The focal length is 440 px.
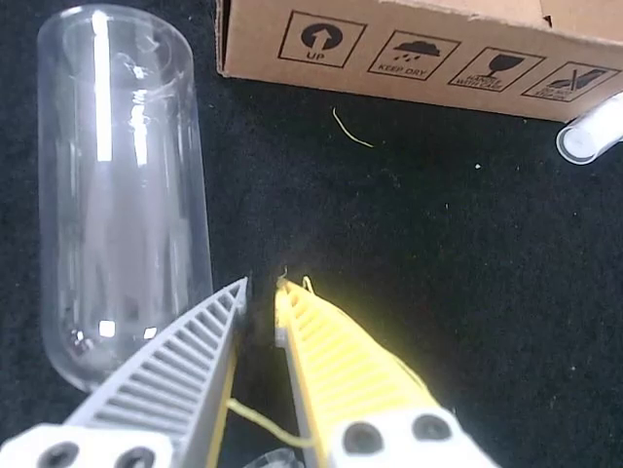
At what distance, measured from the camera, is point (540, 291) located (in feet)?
0.556

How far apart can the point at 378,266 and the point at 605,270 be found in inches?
3.81

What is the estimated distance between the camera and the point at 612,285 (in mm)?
177

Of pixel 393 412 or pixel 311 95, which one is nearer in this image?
pixel 393 412

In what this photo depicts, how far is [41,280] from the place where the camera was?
133mm

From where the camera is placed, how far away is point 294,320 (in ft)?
0.371

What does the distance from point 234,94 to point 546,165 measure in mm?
131

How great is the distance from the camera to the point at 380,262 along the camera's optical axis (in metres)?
0.159

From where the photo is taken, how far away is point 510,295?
16.6 cm

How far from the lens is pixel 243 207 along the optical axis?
0.154m

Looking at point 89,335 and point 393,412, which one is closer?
point 393,412

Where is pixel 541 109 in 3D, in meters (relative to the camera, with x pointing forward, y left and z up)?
(0.181, -0.098, 0.048)

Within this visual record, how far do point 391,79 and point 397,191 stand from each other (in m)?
0.041

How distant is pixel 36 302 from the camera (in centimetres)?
13.2

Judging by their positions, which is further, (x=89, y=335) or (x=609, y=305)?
(x=609, y=305)

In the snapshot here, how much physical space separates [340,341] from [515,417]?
9.3 centimetres

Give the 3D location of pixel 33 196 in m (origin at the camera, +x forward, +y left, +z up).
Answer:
(0.140, 0.084, 0.010)
